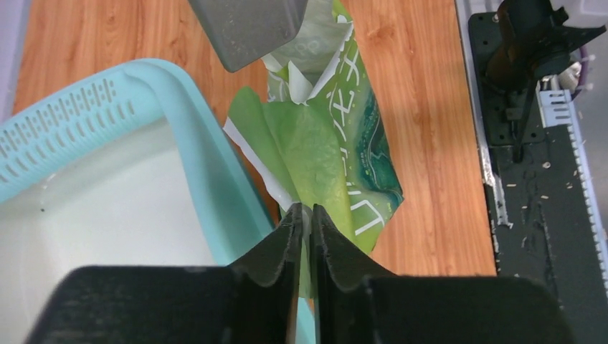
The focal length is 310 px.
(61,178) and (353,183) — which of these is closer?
(353,183)

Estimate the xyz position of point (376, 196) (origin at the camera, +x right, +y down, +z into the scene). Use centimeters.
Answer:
(5.7, 1.8, 26.4)

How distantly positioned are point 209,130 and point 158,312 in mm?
344

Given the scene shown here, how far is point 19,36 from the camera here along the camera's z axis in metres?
0.53

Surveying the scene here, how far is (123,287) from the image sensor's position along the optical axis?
3.2cm

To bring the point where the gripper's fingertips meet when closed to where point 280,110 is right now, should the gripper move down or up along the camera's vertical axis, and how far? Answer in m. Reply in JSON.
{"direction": "up", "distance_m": 0.059}

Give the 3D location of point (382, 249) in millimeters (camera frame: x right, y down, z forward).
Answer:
(94, 97, 401)

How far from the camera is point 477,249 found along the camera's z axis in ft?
1.28

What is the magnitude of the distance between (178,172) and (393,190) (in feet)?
1.02

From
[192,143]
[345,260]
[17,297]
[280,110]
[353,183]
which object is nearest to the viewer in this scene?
[345,260]

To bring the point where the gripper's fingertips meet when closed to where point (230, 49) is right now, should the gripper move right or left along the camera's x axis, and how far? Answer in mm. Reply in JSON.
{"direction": "left", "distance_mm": 44}

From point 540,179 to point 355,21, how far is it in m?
0.34

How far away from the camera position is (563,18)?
0.28 metres

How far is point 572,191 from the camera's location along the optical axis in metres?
0.39

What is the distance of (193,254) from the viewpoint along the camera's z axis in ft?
1.37

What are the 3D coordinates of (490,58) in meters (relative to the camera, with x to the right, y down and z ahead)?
(0.255, -0.164, 0.432)

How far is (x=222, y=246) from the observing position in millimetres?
263

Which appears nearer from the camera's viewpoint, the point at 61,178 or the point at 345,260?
the point at 345,260

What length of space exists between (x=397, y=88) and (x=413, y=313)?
45.2 cm

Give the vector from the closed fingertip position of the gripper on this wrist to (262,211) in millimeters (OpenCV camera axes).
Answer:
(-49, 21, 180)

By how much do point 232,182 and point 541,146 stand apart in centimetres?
39.8

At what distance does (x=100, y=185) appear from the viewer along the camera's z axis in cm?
45.1

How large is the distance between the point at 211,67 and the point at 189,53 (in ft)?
0.15

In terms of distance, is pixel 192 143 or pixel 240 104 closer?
pixel 240 104

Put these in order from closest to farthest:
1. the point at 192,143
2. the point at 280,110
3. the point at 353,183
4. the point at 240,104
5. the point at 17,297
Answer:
the point at 240,104
the point at 280,110
the point at 353,183
the point at 192,143
the point at 17,297

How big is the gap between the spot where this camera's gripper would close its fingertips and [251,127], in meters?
0.06

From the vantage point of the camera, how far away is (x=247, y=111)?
171 millimetres
